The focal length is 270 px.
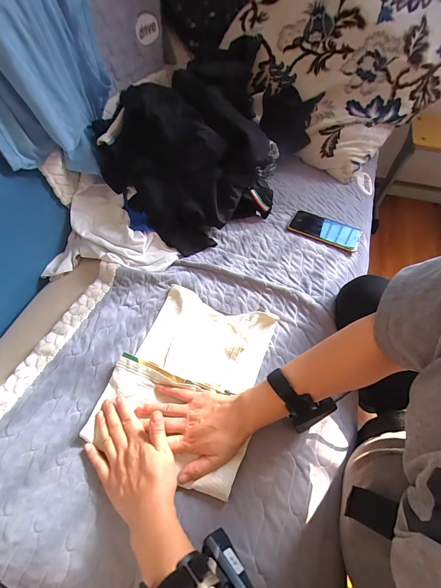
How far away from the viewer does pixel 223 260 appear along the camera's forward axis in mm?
625

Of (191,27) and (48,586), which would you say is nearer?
(48,586)

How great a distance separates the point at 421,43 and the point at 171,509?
111.4 centimetres

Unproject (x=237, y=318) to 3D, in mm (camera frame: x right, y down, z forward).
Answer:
(33, 48, 527)

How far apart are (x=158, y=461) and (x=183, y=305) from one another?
0.870 ft

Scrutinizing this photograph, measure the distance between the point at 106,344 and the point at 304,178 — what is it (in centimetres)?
69.2

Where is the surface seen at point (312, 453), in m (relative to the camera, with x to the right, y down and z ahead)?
(0.137, 0.237, 0.408)

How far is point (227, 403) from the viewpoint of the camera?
410 mm

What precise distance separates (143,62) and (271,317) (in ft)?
2.710

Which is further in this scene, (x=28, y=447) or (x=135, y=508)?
(x=28, y=447)

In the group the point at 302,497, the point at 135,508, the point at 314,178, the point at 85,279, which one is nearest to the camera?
the point at 135,508

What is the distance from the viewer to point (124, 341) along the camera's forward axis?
1.662 feet

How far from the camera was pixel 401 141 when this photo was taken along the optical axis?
3.639 ft

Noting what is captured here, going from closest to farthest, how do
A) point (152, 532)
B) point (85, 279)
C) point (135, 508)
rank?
point (152, 532)
point (135, 508)
point (85, 279)

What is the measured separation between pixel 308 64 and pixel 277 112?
0.462ft

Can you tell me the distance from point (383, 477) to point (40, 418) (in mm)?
483

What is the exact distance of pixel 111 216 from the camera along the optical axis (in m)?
0.663

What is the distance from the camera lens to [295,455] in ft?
1.331

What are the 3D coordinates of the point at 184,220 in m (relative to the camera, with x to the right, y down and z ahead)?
(-0.084, -0.170, 0.635)

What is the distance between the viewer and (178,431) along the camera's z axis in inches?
15.90

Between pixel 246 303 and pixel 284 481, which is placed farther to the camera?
pixel 246 303

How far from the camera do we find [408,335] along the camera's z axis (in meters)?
0.291

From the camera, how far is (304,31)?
0.752m
